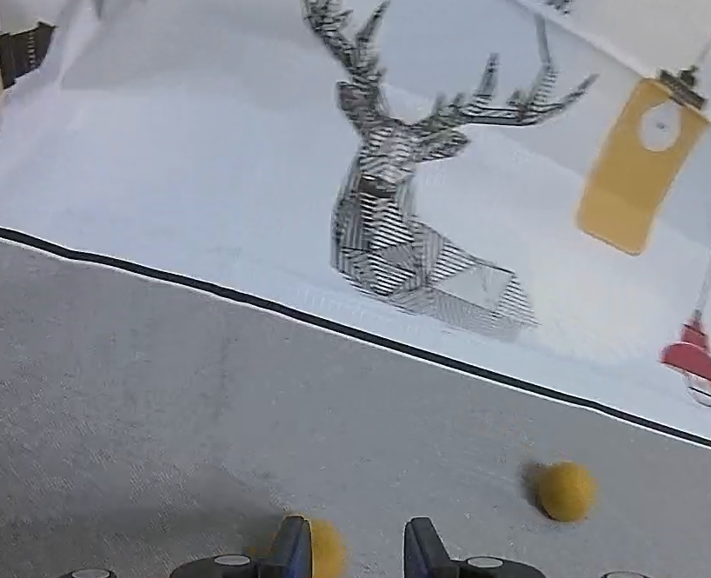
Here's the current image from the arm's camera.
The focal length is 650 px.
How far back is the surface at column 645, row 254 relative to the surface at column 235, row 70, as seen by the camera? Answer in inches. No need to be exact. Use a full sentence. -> The surface at column 645, row 254 sits deeper in the scene than the surface at column 235, row 70, by 4 in.
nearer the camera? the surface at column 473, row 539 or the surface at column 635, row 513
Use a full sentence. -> From the camera's viewpoint, the closer of the surface at column 473, row 539 and the surface at column 635, row 513 is the surface at column 473, row 539.
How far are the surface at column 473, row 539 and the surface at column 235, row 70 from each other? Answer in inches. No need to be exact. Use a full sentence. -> The distance from the surface at column 473, row 539 to the surface at column 235, row 70 is 10 in.
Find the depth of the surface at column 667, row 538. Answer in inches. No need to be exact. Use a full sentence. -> Relative to the camera, the surface at column 667, row 538 sits at a depth of 12 in.
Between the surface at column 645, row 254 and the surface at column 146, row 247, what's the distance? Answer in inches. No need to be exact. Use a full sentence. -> In the real scene, the surface at column 645, row 254 and the surface at column 146, row 247 are separated by 13 in, point to point.
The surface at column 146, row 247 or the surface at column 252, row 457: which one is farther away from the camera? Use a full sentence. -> Of the surface at column 146, row 247 and the surface at column 252, row 457, the more remote from the camera is the surface at column 146, row 247.
